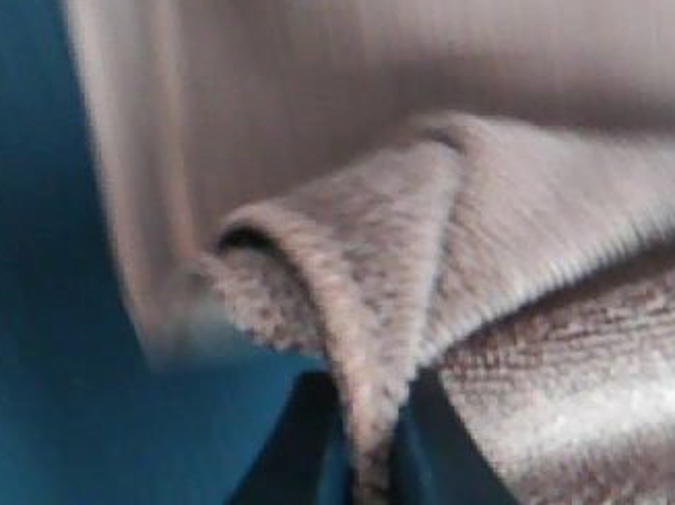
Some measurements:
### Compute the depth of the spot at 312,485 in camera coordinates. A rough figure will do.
About 9 cm

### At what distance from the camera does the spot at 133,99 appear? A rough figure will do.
About 18 cm

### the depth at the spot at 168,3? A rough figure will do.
About 18 cm

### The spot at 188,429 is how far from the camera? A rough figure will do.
About 19 cm

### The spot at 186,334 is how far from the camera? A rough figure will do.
About 18 cm

